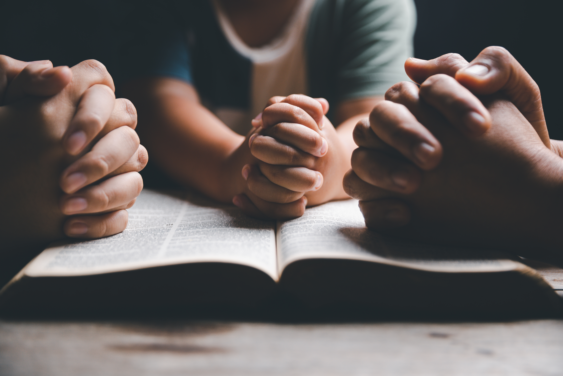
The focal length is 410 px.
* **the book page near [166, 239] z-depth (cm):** 25
